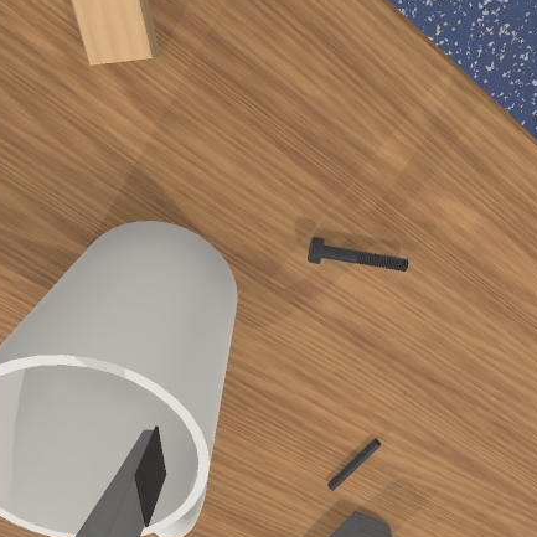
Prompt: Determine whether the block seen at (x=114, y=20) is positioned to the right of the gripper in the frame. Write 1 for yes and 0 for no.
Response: 0

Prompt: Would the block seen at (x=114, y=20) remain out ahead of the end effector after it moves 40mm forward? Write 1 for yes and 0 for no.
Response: 1

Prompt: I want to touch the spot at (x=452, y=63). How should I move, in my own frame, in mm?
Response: right 42; up 84; forward 110

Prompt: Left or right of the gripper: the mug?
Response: left

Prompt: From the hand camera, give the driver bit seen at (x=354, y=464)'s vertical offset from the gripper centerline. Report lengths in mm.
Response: down 119

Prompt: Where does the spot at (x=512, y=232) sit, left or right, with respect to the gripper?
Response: right

